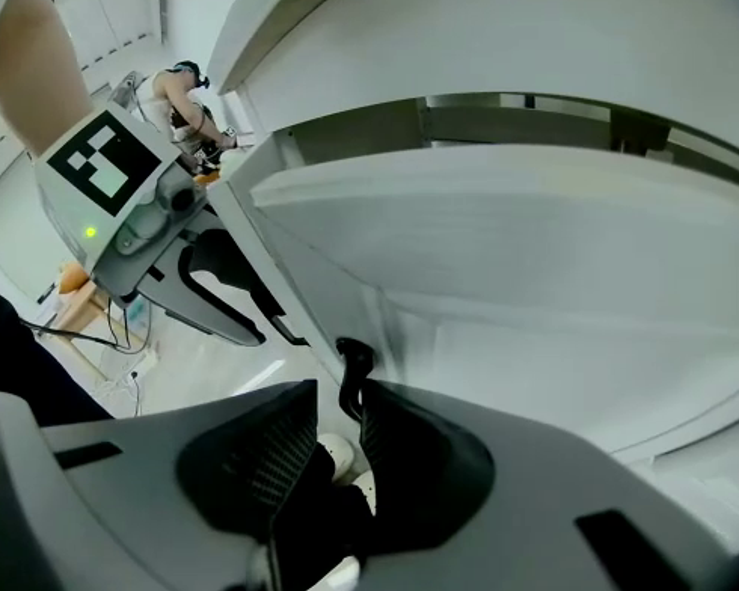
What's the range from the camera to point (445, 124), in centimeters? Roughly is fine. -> 46 cm
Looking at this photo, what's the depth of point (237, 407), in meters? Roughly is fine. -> 0.07 m
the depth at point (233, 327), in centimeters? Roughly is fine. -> 15 cm
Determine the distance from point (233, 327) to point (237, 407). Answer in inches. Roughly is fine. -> 4 in
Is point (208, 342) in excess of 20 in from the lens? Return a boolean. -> true
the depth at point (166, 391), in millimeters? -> 773 mm
